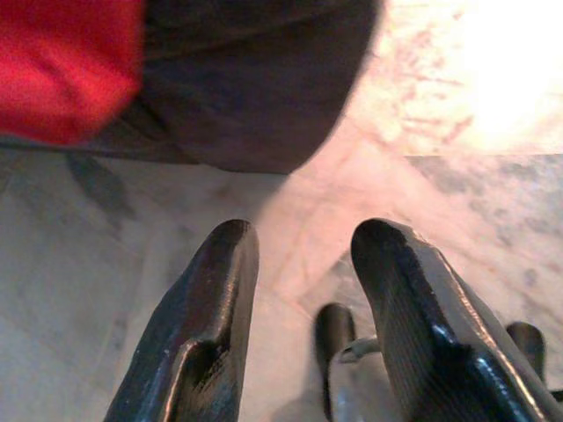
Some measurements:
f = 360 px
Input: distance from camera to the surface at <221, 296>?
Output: 65 millimetres.
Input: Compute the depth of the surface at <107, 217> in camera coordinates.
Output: 680 millimetres.
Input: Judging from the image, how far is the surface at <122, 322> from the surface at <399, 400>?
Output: 676 millimetres.
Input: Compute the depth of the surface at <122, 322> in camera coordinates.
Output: 643 millimetres.
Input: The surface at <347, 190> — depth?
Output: 651 millimetres.
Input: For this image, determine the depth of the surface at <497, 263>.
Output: 614 millimetres.
